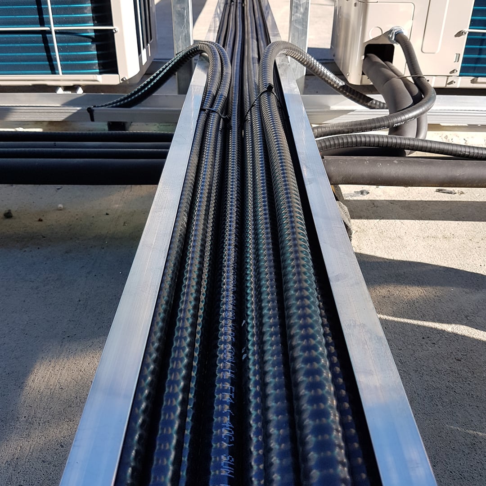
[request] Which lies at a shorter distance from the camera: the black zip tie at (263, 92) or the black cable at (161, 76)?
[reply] The nearer one is the black zip tie.
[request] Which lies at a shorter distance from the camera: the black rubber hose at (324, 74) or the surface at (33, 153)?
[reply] The nearer one is the surface at (33, 153).
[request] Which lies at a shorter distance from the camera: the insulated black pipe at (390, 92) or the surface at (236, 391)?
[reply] The nearer one is the surface at (236, 391).
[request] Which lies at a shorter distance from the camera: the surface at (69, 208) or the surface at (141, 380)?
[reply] The nearer one is the surface at (141, 380).
